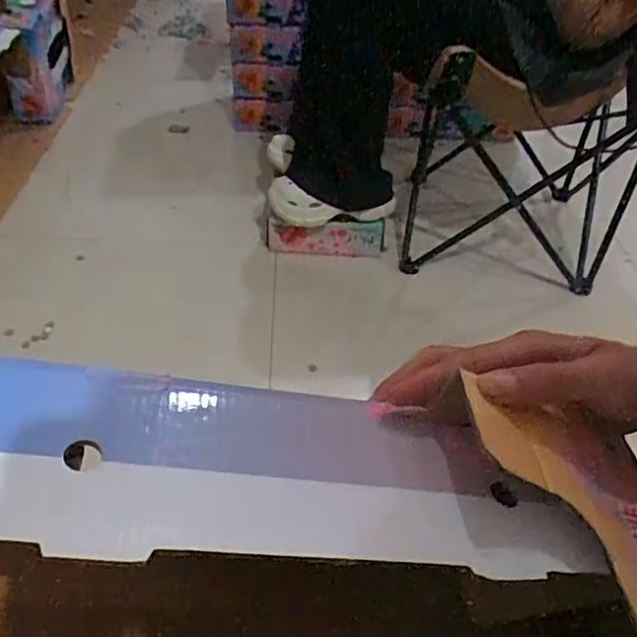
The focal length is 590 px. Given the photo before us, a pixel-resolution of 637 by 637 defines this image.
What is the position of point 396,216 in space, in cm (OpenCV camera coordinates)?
(17.2, -22.4, 130.0)

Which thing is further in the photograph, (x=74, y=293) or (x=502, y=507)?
(x=74, y=293)

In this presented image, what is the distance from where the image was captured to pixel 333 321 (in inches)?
46.39

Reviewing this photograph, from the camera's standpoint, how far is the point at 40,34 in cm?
159.7

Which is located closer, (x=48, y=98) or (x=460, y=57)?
(x=460, y=57)

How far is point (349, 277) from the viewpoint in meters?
1.263

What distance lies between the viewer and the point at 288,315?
120.8 cm

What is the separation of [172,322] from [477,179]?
2.660ft

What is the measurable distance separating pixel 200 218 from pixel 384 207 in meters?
0.454

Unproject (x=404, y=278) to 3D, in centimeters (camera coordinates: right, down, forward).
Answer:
(17.9, -8.3, 122.9)

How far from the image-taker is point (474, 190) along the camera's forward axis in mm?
1438

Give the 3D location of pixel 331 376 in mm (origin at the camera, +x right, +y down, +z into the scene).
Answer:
(24, 103, 1065)

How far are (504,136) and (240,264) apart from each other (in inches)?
29.00

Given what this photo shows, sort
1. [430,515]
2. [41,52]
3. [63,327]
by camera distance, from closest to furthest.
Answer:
[430,515], [63,327], [41,52]

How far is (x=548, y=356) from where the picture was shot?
323 mm

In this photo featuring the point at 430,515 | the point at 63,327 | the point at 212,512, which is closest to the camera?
the point at 212,512

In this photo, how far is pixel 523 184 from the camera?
1.493 metres

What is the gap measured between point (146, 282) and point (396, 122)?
72.0 cm

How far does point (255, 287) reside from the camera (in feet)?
4.388

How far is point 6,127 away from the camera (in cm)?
135.8

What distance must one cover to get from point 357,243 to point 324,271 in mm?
92

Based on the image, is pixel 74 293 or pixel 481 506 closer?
pixel 481 506

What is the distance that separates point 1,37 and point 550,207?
4.543 feet
